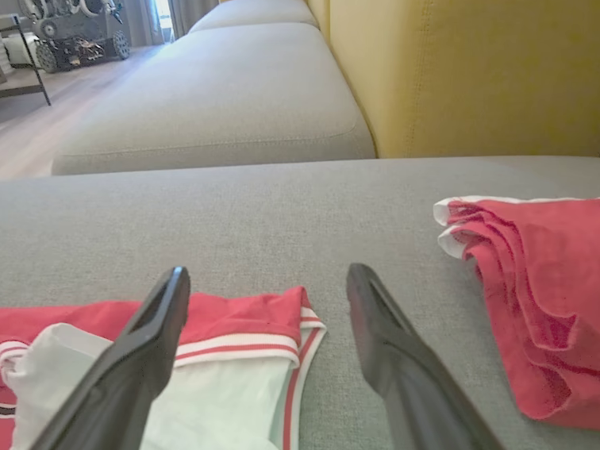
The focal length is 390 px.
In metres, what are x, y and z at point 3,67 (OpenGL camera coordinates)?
(-2.242, 1.200, -2.778)

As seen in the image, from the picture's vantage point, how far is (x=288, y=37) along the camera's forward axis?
46.73 inches

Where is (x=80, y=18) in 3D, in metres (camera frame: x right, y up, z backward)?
(-1.679, 1.587, -2.896)

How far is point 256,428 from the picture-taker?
0.570 feet

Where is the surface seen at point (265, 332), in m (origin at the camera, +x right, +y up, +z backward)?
(-0.019, -0.059, -0.211)

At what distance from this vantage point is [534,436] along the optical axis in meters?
0.186

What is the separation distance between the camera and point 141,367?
0.237ft

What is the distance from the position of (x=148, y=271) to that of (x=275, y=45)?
983 mm

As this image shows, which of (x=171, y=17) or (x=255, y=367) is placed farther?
(x=171, y=17)

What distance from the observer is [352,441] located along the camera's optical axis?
18.5 centimetres

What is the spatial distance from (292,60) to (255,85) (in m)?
0.210

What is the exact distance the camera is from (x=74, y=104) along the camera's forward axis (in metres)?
2.080

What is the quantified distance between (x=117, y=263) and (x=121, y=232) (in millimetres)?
46

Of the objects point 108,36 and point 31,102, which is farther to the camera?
point 108,36

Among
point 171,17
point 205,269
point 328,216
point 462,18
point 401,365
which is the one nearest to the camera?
point 401,365

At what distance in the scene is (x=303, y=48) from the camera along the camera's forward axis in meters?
1.067

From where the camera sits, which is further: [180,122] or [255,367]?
[180,122]

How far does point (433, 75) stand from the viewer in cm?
53.5

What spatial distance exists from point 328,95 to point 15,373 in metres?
0.670

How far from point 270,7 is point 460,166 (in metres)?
1.917

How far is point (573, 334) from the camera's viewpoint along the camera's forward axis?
6.90 inches

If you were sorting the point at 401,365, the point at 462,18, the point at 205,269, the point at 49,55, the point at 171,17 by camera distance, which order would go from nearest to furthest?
1. the point at 401,365
2. the point at 205,269
3. the point at 462,18
4. the point at 49,55
5. the point at 171,17

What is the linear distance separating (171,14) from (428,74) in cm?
353.4
